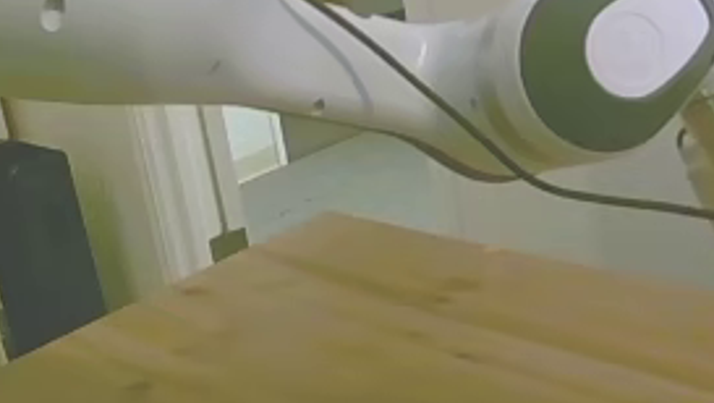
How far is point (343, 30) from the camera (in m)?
0.535
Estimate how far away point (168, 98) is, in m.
0.430
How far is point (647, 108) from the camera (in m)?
0.462
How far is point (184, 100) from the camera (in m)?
0.450
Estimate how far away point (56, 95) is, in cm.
40.3
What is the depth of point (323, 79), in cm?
52.5
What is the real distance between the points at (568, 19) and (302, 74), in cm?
14.7
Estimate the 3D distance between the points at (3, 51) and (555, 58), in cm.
22.3
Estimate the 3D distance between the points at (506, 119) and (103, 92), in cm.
18.2
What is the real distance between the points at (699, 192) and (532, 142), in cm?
18.6
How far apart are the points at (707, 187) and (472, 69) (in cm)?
19.4
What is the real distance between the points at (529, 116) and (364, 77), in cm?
11.1
